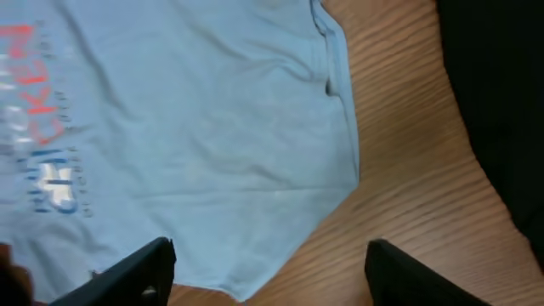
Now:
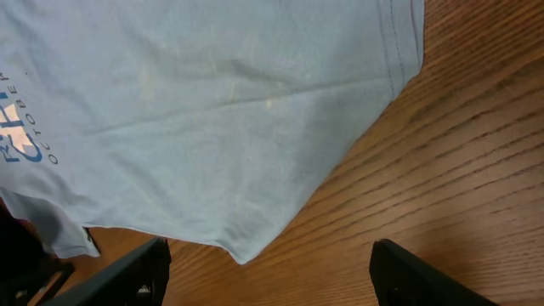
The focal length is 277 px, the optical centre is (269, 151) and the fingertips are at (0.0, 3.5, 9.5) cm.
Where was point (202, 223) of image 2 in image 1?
[211, 271]
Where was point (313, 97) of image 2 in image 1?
[304, 192]
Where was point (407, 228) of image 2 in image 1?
[352, 275]
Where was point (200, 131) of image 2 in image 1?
[225, 204]
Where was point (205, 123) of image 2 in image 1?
[230, 200]
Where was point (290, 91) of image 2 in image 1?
[290, 187]
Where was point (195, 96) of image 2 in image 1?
[227, 182]
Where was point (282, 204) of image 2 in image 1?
[276, 256]
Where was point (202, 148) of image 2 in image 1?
[225, 215]
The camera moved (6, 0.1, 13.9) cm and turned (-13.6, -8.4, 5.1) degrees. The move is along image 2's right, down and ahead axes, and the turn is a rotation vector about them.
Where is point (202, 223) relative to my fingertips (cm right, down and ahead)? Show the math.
Same point in image 1: (211, 271)
Lens distortion: small
Without the rotation = (211, 271) rotated by (13.6, 8.4, -5.1) degrees = (262, 200)
Disparity in x = 262 - 202 = 60 px
Pixels from centre = 262 - 269 = -7 px
Depth = (focal length · move right - pixels from centre · move ahead) / disparity = (277 · 6 - (-7) · 13.9) / 60 = (1662 - (-97.3)) / 60 = 1759.3 / 60 = 29.3 cm
Right of the camera = (x - centre x) · depth / focal length = (202 - 269) · 29.3 / 277 = -7.1 cm
Down from the camera = (y - centre y) · depth / focal length = (223 - 151) · 29.3 / 277 = 7.6 cm
Offset = (right, down, depth) - fingertips = (-7.1, 7.6, 29.3) - (0.0, 3.5, 9.5) = (-7.1, 4.1, 19.8) cm
If I closed now, would that point be between the fingertips? no
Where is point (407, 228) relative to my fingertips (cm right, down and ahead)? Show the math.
Same point in image 1: (352, 275)
Lens distortion: small
Without the rotation = (352, 275) rotated by (13.6, 8.4, -5.1) degrees = (399, 198)
Disparity in y = 198 - 228 = -30 px
Pixels from centre = 198 - 151 = 47 px
Depth = (focal length · move down - pixels from centre · move ahead) / disparity = (277 · 0.1 - 47 · 13.9) / (-30) = (27.7 - 653.3) / (-30) = -625.6 / (-30) = 20.9 cm
Right of the camera = (x - centre x) · depth / focal length = (407 - 269) · 20.9 / 277 = 10.4 cm
Down from the camera = (y - centre y) · depth / focal length = (228 - 151) · 20.9 / 277 = 5.8 cm
Offset = (right, down, depth) - fingertips = (10.4, 5.8, 20.9) - (0.0, 3.5, 9.5) = (10.4, 2.3, 11.4) cm
If I closed now, would that point be between the fingertips? no
